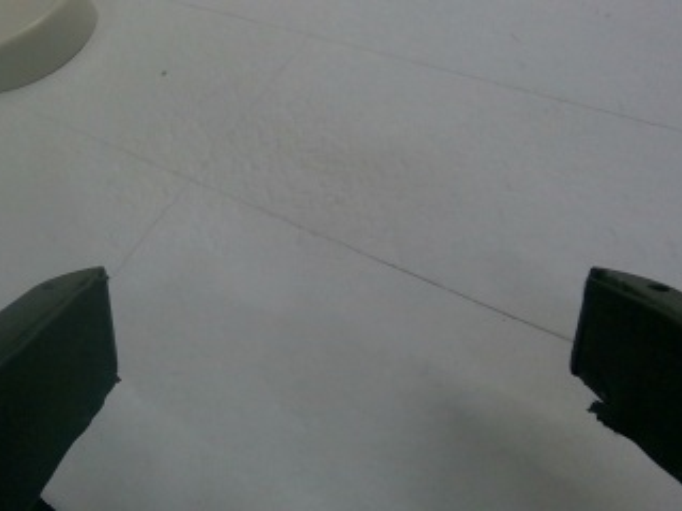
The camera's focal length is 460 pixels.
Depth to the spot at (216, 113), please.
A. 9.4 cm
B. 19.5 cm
B
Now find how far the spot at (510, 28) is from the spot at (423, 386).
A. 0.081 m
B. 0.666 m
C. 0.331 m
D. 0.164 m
D
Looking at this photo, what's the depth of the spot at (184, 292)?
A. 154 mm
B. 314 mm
A
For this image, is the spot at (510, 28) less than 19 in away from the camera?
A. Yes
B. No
A
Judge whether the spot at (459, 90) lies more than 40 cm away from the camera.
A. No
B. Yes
A
